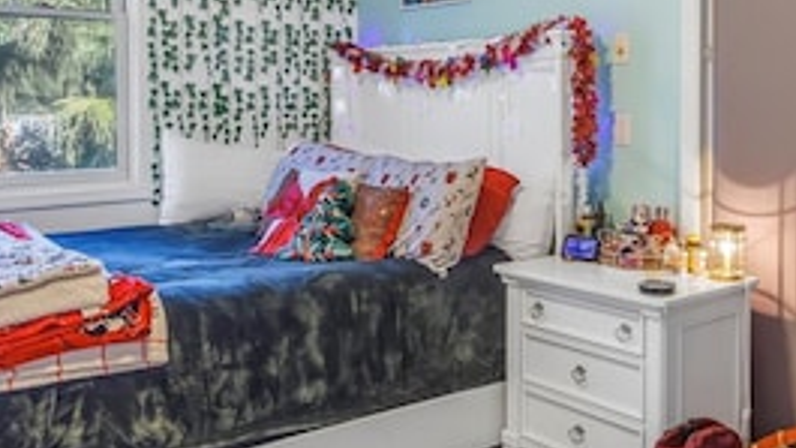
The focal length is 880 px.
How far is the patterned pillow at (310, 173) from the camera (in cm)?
327.1
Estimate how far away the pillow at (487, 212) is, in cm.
299.0
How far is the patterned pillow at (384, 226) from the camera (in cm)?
284.0
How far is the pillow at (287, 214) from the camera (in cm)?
301.8
